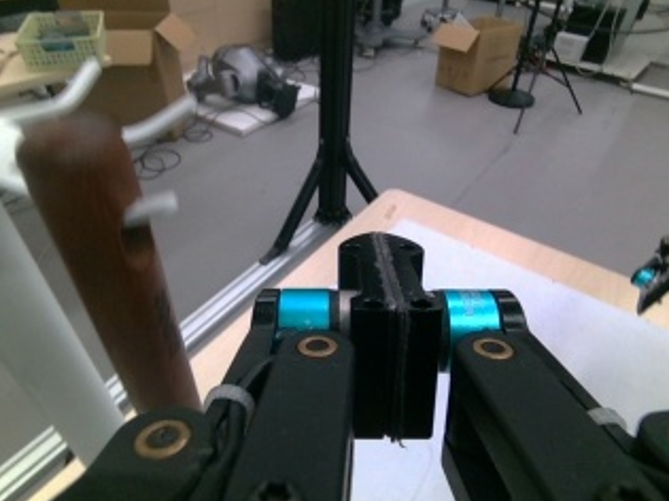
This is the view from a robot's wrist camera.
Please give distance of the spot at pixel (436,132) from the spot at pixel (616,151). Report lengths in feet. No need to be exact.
About 3 feet

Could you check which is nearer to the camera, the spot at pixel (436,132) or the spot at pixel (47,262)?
The spot at pixel (47,262)

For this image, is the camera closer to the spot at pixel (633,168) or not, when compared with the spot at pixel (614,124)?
Yes

